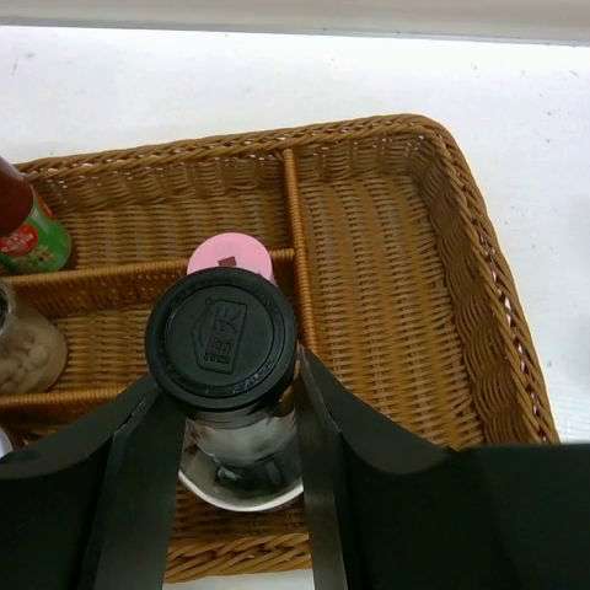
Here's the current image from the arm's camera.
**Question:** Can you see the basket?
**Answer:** Yes

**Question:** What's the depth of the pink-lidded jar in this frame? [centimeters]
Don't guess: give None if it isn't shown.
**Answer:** Roughly 26.4 cm

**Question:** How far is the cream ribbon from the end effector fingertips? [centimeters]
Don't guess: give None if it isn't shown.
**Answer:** None

